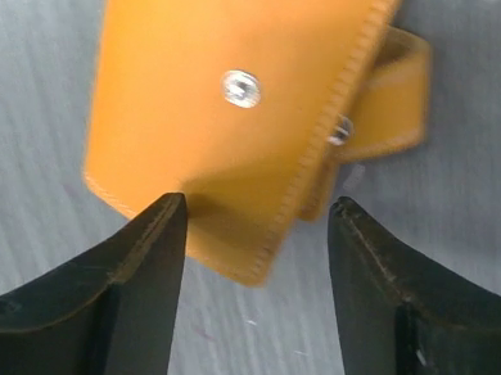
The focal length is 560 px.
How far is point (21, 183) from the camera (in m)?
0.211
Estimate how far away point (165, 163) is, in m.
0.149
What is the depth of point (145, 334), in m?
0.102
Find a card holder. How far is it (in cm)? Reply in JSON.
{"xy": [253, 59], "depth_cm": 13.1}
